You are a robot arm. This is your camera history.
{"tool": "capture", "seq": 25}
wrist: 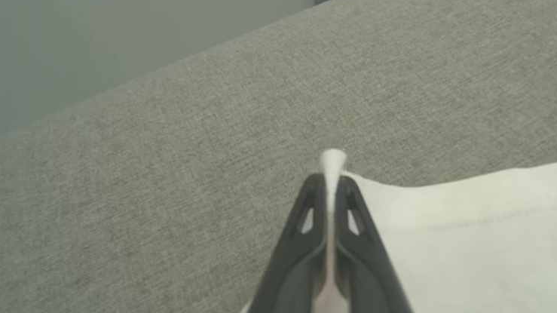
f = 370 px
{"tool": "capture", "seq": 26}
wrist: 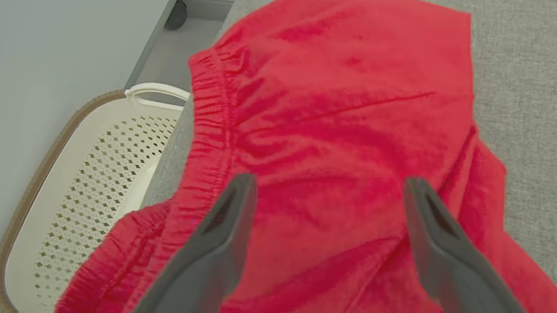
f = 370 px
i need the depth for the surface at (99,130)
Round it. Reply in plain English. In camera coordinates, the surface at (99,130) has a depth of 55 cm.
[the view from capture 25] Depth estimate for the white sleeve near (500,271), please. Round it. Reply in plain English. The depth at the white sleeve near (500,271) is 11 cm.
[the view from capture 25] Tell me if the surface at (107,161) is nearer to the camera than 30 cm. yes
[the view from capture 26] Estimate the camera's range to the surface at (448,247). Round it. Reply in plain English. The range from the camera to the surface at (448,247) is 8 cm.
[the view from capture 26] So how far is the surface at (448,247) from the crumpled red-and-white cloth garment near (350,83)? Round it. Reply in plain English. In the real scene, the surface at (448,247) and the crumpled red-and-white cloth garment near (350,83) are separated by 10 cm, point to point.
